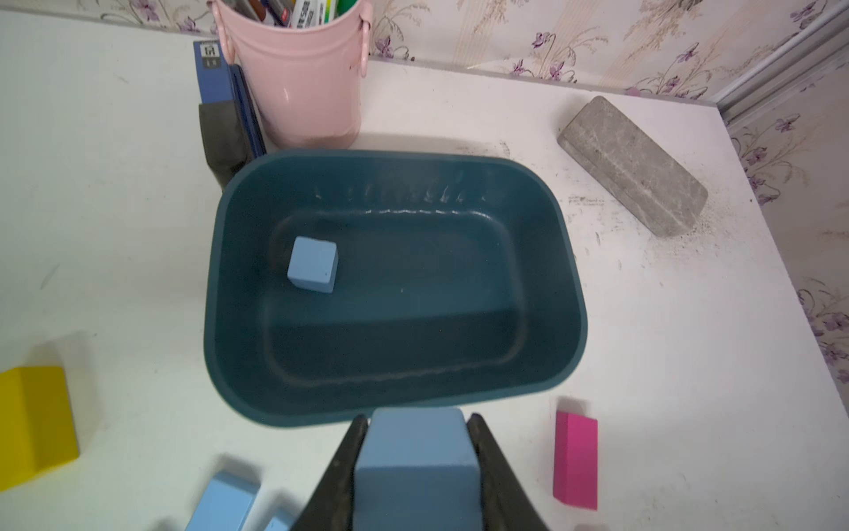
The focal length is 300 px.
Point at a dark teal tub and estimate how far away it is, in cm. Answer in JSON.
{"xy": [449, 317], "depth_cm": 25.6}
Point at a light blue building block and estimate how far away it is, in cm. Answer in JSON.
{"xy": [311, 273], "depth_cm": 21.5}
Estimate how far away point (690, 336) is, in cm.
30.5
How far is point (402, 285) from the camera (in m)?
0.256
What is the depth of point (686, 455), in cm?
26.7
